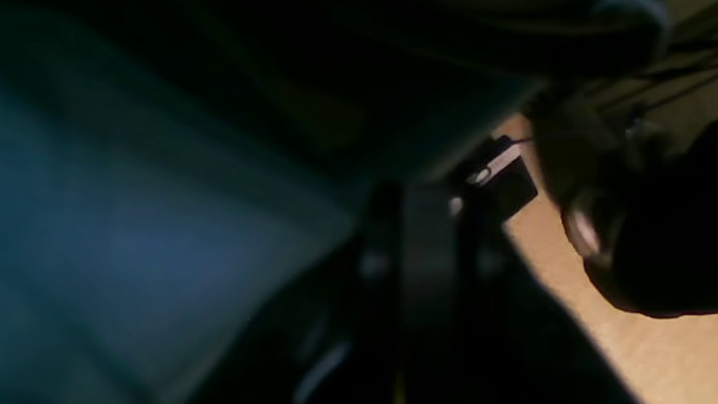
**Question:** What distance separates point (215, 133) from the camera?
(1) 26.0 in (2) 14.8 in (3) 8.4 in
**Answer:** (3)

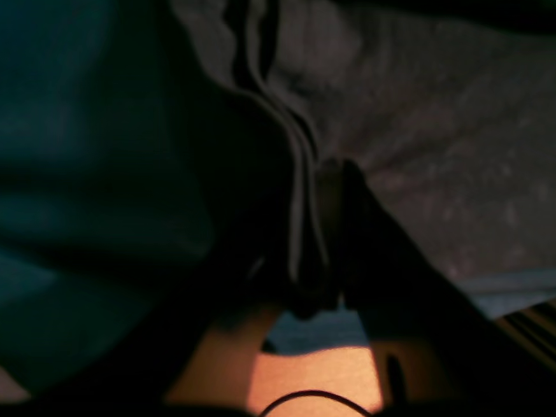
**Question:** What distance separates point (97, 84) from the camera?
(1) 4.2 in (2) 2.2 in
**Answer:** (1)

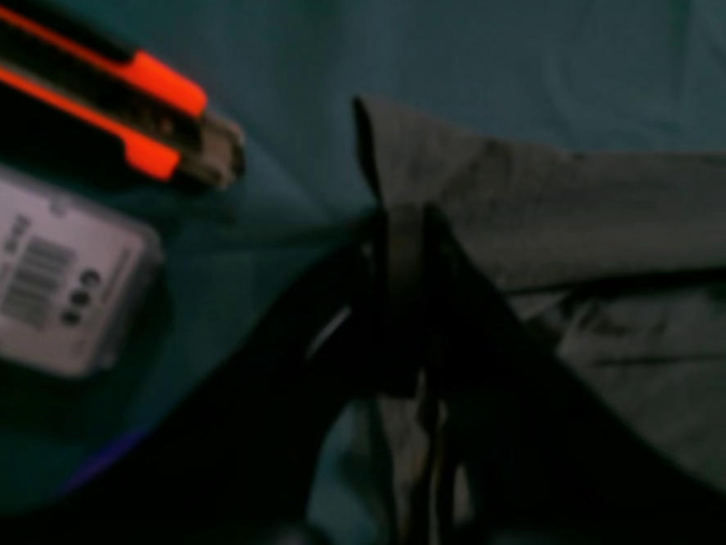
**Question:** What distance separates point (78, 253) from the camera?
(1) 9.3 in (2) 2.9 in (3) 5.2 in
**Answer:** (3)

